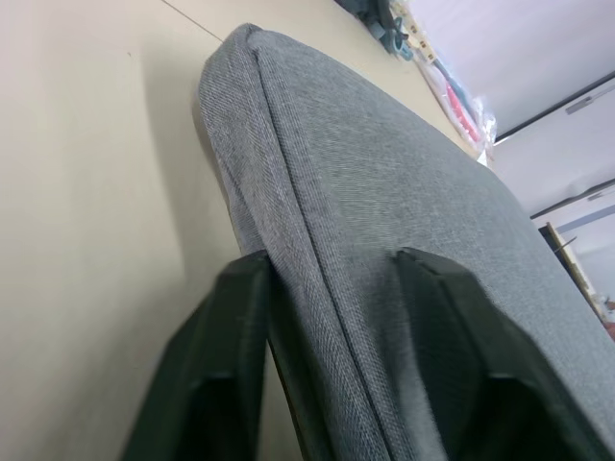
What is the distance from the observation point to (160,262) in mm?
95

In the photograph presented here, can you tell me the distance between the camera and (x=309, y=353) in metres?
0.083

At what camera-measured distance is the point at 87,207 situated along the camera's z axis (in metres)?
0.088

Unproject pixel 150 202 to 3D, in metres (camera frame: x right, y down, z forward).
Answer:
(-0.042, -0.008, 0.101)

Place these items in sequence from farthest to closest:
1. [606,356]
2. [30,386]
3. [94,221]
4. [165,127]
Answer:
[606,356] > [165,127] > [94,221] > [30,386]

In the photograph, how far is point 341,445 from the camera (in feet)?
0.251

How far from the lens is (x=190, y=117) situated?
125 mm

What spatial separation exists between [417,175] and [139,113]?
0.100 m

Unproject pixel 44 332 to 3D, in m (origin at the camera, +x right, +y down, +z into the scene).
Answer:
(-0.049, 0.019, 0.070)

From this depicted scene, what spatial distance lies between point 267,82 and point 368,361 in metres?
0.075

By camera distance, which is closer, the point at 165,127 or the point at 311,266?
the point at 311,266

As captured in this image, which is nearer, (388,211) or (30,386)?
(30,386)

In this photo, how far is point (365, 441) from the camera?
0.245 ft

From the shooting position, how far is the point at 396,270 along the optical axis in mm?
103

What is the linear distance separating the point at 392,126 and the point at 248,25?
0.068m

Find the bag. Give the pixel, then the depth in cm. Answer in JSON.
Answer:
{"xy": [383, 193], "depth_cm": 12.2}

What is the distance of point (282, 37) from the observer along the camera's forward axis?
125mm

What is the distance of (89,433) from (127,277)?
32 millimetres
